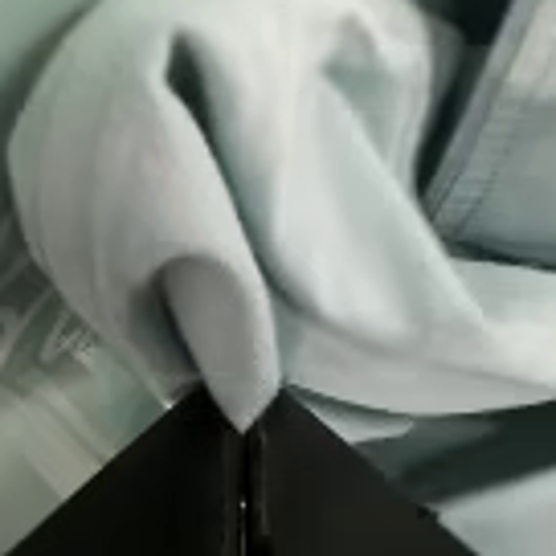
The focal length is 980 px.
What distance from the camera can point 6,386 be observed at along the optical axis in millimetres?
154

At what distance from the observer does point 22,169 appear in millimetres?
128

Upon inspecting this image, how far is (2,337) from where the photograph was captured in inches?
5.81

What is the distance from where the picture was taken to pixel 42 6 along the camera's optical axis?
4.75 inches

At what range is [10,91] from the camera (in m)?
0.124

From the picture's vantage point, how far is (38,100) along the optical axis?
12.5 cm

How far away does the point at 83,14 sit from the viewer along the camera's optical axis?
12.6 centimetres

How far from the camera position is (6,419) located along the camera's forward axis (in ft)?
0.519

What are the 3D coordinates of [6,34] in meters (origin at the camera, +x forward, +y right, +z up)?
(0.119, -0.033, 0.030)

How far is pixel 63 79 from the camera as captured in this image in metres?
0.123
